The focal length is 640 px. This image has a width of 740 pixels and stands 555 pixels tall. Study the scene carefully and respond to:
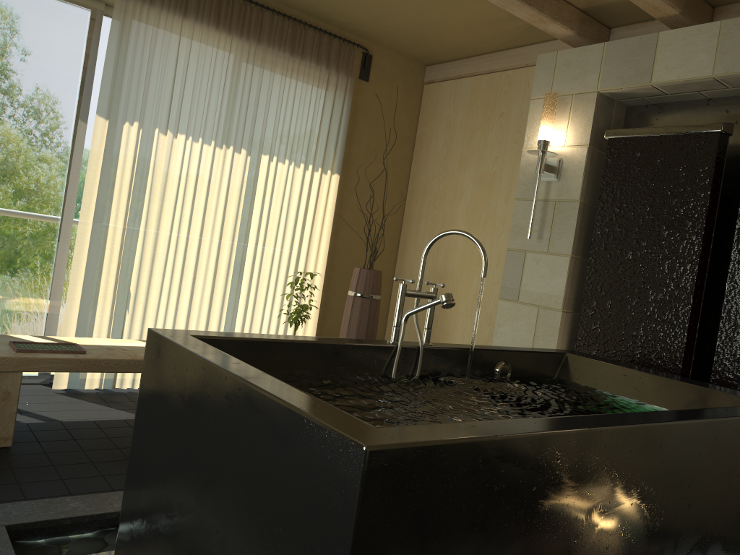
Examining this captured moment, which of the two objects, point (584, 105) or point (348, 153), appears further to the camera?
point (348, 153)

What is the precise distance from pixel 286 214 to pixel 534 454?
11.2 feet

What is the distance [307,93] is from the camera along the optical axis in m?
4.51

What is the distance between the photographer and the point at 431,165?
5030mm

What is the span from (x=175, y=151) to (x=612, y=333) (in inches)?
109

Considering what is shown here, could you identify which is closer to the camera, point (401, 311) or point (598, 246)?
point (401, 311)

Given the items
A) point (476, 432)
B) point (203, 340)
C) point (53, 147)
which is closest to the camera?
point (476, 432)

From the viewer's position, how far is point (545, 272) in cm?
369

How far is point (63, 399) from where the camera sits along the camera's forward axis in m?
3.59

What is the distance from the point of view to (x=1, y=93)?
357 cm

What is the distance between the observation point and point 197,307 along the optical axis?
4195 mm

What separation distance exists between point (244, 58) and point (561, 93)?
6.66 ft

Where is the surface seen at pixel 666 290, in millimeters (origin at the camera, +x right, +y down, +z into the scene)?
(1453, 113, 3139)

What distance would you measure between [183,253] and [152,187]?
1.50 feet

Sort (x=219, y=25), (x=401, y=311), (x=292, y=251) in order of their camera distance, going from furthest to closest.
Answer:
1. (x=292, y=251)
2. (x=219, y=25)
3. (x=401, y=311)

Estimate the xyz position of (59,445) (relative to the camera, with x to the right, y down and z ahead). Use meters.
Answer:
(-1.40, 0.80, 2.89)

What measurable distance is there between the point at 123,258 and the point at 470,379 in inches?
93.2

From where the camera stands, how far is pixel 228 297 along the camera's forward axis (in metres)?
4.32

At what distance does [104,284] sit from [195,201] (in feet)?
2.46

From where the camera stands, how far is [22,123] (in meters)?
3.65

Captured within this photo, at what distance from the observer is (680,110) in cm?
348

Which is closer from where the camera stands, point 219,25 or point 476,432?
point 476,432

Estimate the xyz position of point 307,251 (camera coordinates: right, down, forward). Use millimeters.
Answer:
(-455, -116, 4664)
